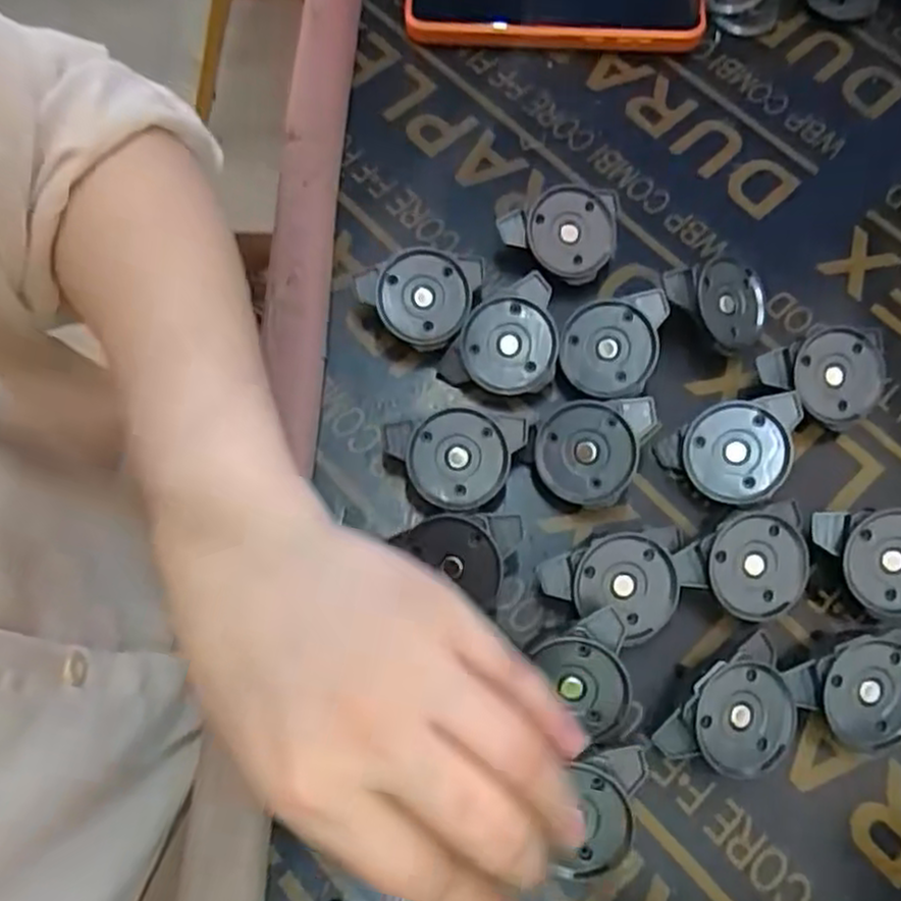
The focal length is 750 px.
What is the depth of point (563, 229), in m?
0.353
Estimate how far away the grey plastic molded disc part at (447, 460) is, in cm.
32.4
